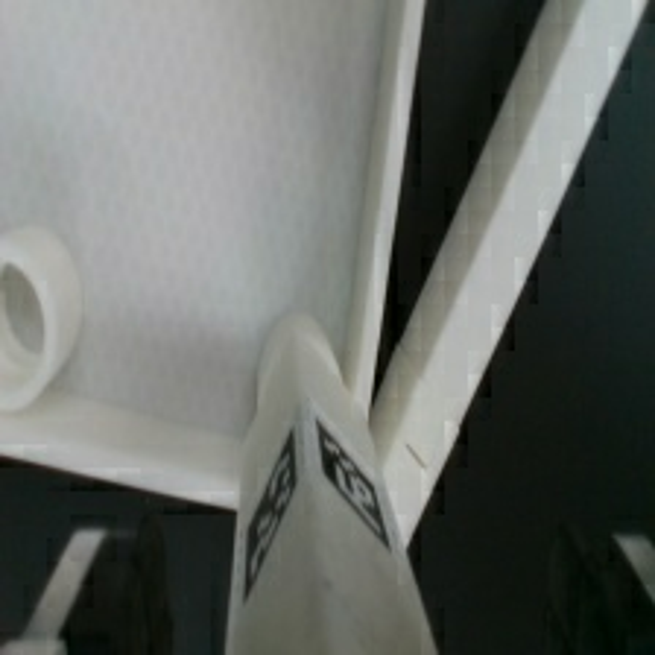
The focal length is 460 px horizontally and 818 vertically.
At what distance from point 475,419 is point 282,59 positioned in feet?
0.408

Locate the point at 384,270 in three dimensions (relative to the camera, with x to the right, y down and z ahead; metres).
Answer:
(0.020, -0.011, 0.177)

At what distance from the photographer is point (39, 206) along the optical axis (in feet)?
0.569

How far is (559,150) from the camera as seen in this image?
17.3 centimetres

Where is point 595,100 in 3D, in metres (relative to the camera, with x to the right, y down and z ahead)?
(0.098, -0.047, 0.173)

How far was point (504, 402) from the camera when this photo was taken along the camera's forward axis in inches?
8.50

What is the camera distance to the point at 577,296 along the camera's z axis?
0.215 meters

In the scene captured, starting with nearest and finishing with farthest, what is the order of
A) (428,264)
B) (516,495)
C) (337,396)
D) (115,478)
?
(337,396), (115,478), (428,264), (516,495)

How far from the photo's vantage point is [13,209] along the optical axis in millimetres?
173

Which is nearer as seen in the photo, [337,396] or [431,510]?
[337,396]

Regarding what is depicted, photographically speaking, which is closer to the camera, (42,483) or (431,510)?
(42,483)

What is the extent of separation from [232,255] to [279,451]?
8.0cm

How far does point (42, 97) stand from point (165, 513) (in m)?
0.102

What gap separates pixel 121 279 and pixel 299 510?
4.72 inches

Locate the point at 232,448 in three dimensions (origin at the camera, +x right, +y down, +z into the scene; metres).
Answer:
(-0.041, 0.030, 0.192)

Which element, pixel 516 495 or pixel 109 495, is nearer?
pixel 109 495

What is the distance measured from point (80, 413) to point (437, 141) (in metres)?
0.157

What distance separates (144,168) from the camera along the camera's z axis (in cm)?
17.8

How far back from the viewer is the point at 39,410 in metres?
0.178

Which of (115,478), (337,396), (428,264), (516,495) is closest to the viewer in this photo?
(337,396)

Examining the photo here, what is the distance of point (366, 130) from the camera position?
0.619 ft

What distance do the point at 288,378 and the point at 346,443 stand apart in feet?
0.086

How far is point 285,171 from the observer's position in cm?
18.6
